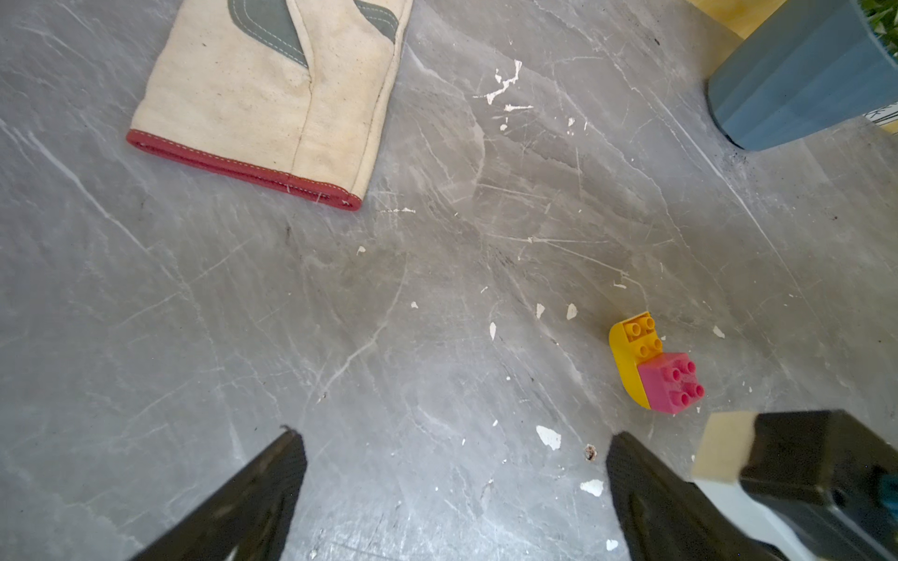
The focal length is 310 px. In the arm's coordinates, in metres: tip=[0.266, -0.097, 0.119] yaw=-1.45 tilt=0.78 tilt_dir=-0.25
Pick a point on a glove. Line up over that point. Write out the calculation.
Glove: at (263, 106)
Where the gripper would land: (393, 400)
Error right in the picture: about -0.090 m
Error up in the picture: about 0.169 m
Picture right, in the arm's axes = (cos(yaw), sin(yaw)) = (cos(-1.45), sin(-1.45)) = (0.121, -0.993)
Picture up, in the arm's axes = (-sin(yaw), cos(yaw)) = (0.993, 0.121)
Move = error right * picture right + error up * picture up = -0.090 * (0.121, -0.993) + 0.169 * (0.993, 0.121) = (0.157, 0.110) m
Target = tip + move = (0.266, -0.097) + (0.157, 0.110) = (0.423, 0.013) m
Distance to move = sqrt(0.157^2 + 0.110^2) = 0.192 m
Lined up before the move (within 0.02 m)? 0.192 >= 0.02, so no
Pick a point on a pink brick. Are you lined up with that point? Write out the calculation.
Pink brick: at (675, 390)
Where the gripper would land: (393, 400)
Error right in the picture: about 0.192 m
Error up in the picture: about 0.002 m
Picture right, in the arm's axes = (cos(yaw), sin(yaw)) = (cos(-1.45), sin(-1.45)) = (0.121, -0.993)
Picture up, in the arm's axes = (-sin(yaw), cos(yaw)) = (0.993, 0.121)
Move = error right * picture right + error up * picture up = 0.192 * (0.121, -0.993) + 0.002 * (0.993, 0.121) = (0.025, -0.190) m
Target = tip + move = (0.266, -0.097) + (0.025, -0.190) = (0.291, -0.287) m
Distance to move = sqrt(0.025^2 + (-0.190)^2) = 0.192 m
Lined up (within 0.02 m)? 0.192 >= 0.02, so no
